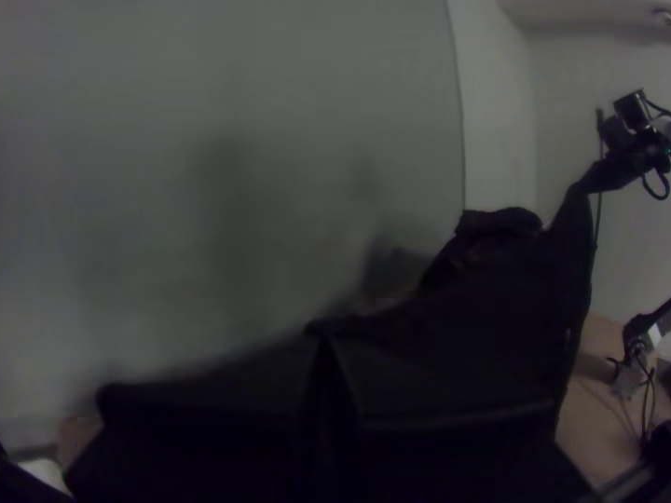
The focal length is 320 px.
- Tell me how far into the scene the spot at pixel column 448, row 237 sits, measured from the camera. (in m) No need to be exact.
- 1.25 m.
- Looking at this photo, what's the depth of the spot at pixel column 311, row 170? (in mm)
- 819 mm.
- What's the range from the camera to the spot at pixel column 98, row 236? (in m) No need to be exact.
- 0.54 m.
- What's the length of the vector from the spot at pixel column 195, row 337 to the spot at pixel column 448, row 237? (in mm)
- 1001 mm.
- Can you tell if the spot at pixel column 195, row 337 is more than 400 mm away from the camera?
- Yes.
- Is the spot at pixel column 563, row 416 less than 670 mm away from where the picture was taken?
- Yes.
